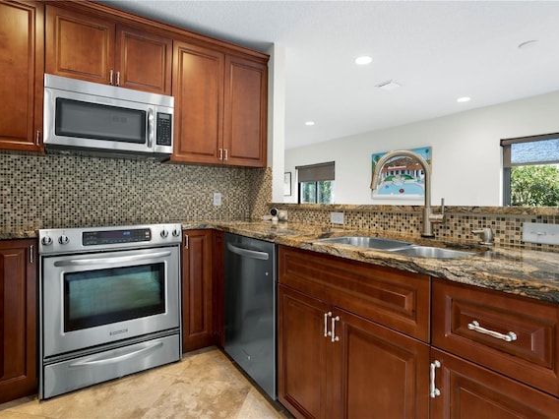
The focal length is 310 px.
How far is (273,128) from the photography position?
274 cm

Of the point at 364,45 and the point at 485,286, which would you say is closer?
the point at 485,286

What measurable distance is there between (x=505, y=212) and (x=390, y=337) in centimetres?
80

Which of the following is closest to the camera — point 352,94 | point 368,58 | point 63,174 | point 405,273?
point 405,273

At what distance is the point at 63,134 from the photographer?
1902 mm

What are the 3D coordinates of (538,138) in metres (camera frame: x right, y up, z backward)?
(3.23, 0.89, -3.92)

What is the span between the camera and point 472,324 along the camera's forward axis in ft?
2.76

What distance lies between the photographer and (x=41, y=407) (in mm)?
1678

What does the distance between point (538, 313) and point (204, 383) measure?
70.4 inches

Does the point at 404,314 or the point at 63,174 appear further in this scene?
the point at 63,174

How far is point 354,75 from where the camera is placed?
129 inches

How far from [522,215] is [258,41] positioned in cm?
225

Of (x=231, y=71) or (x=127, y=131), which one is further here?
(x=231, y=71)

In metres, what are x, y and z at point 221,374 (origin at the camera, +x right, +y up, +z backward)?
(-0.37, -1.05, -2.01)

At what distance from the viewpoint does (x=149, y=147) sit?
2.17 m

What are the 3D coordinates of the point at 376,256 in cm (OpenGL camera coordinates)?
(33, -16, -107)

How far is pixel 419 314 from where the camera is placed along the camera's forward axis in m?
0.96

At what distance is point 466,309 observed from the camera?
0.86 meters

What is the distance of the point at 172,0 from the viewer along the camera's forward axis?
205 centimetres

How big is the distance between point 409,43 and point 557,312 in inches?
99.2

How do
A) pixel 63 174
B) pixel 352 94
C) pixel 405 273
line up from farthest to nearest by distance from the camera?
pixel 352 94
pixel 63 174
pixel 405 273

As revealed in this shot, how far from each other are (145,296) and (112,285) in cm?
21

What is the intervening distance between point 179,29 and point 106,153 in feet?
3.46
